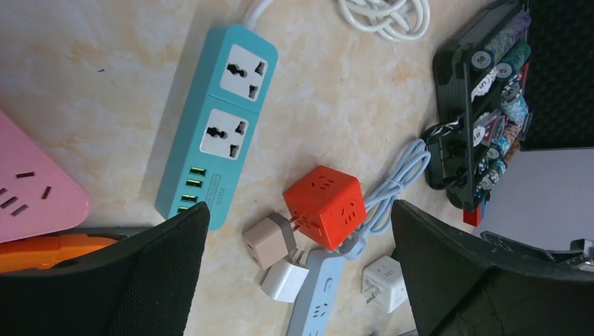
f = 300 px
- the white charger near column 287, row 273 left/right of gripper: left
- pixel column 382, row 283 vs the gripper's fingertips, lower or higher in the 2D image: lower
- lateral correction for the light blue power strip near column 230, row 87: 2 inches left
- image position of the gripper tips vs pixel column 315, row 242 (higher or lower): higher
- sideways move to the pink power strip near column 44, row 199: 6 inches left
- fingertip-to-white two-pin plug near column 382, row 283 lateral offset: 5 inches right
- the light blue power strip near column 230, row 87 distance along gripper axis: 4 inches
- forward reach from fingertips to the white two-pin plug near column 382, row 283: 3 inches
